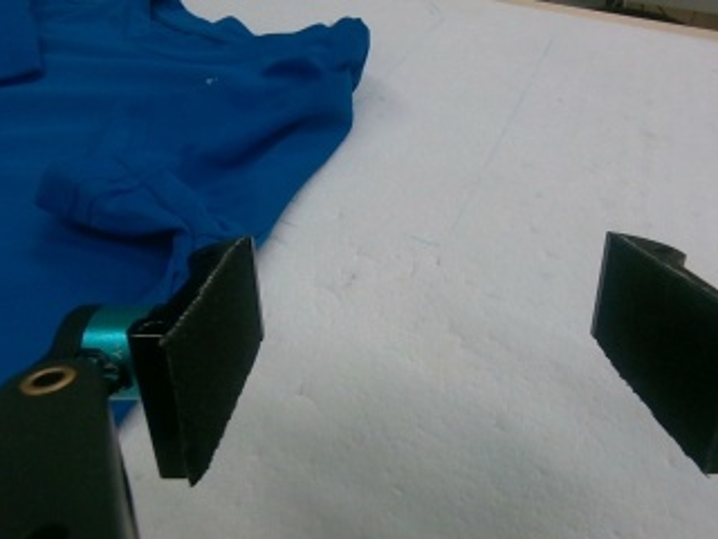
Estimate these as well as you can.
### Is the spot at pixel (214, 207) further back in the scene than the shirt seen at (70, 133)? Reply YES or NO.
NO

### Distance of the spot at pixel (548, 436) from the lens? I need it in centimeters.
12.6cm, roughly.

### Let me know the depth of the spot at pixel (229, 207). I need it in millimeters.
186mm from the camera.

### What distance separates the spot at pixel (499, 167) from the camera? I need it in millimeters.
Close to 208mm.

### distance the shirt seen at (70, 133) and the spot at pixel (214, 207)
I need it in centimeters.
They're about 9.0cm apart.

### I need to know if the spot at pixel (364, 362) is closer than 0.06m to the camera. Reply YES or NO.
NO

